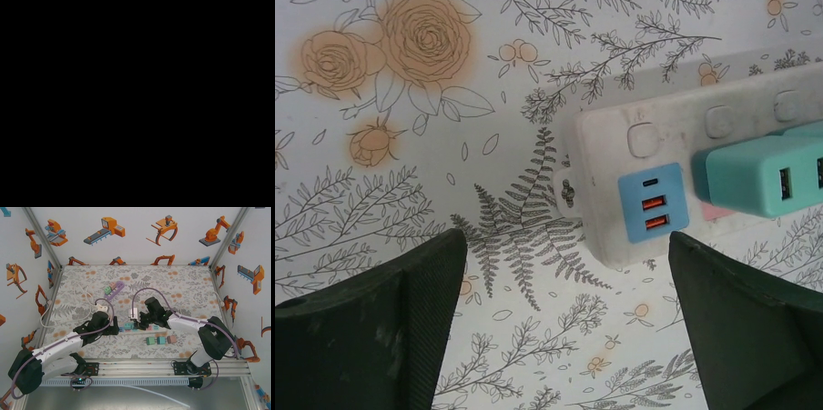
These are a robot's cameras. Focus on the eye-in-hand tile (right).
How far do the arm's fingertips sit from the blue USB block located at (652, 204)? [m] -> 0.052
